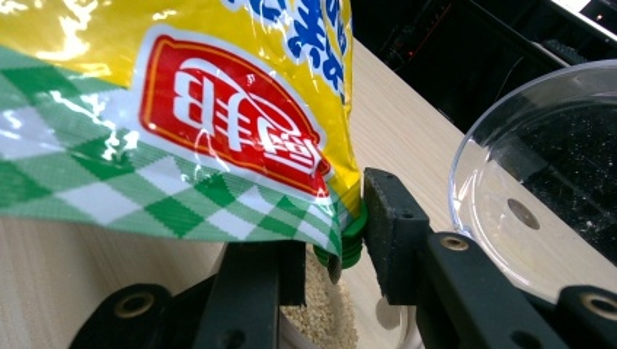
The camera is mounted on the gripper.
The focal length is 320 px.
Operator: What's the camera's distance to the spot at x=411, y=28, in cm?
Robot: 194.6 centimeters.
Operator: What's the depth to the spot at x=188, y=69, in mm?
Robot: 61 millimeters.
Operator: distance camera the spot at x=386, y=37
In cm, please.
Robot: 179.4 centimeters.
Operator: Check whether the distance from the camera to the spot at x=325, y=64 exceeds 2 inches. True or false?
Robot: True.
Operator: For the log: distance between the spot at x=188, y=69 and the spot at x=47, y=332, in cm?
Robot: 14.5 centimeters.
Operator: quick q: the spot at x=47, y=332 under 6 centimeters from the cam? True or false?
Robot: False.
